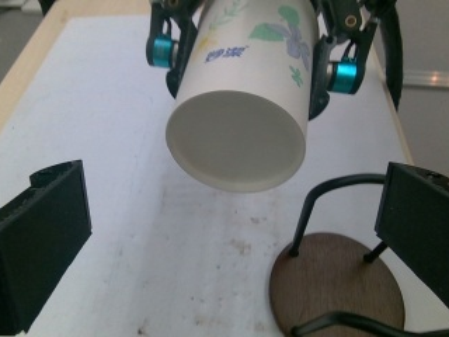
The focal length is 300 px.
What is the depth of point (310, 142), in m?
0.355
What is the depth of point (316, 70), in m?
0.140
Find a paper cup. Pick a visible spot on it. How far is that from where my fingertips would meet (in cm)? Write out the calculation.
Where the fingertips would meet: pixel (232, 185), depth ≈ 11.2 cm
Paper cup: pixel (239, 120), depth ≈ 10.6 cm
Forward = object depth - fingertip depth = 10.6 - 11.2 = -0.6 cm
Right of the fingertips ≈ 0.2 cm
Down from the fingertips ≈ -2.3 cm
Total distance = √(forward² + right² + down²) = √((-0.6)² + 0.2² + (-2.3)²) = 2.4 cm
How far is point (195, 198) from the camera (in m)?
0.326
